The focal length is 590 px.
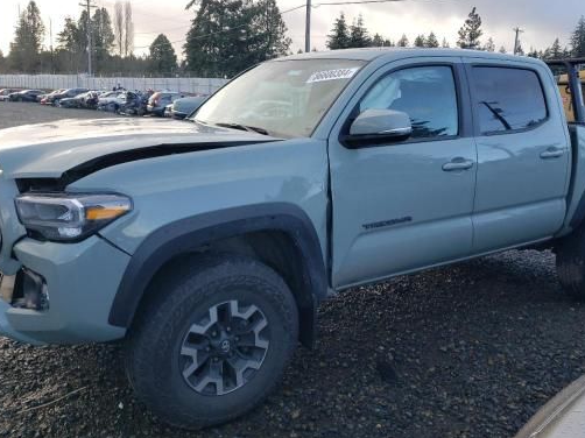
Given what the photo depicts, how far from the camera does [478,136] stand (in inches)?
147

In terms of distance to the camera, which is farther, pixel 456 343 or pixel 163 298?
pixel 456 343

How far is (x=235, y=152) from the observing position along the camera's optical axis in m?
2.83

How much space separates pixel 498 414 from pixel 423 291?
189 cm

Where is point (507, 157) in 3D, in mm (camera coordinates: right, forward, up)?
(1440, 3865, 410)

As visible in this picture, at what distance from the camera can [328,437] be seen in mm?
2887

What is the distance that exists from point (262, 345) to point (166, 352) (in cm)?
51

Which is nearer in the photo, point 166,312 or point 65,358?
point 166,312

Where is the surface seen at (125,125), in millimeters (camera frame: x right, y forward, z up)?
(-983, 3504, 552)

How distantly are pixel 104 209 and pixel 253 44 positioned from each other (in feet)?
176

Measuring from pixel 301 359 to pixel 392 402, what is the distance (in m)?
0.71

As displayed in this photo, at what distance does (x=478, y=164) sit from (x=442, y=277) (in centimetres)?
184

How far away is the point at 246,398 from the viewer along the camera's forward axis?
2.92 metres

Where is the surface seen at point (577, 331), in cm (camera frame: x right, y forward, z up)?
(208, 420, -82)

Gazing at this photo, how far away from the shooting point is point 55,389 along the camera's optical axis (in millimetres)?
3285

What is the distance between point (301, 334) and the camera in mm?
3230

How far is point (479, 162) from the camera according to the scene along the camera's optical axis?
370 cm

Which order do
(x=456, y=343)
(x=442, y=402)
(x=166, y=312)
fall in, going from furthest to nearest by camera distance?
1. (x=456, y=343)
2. (x=442, y=402)
3. (x=166, y=312)

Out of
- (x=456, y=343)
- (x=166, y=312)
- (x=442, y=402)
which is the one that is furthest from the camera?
(x=456, y=343)

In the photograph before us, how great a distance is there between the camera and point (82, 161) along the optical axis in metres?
2.57

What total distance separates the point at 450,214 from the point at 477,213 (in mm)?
270

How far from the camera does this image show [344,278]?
10.6 feet

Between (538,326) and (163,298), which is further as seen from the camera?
(538,326)
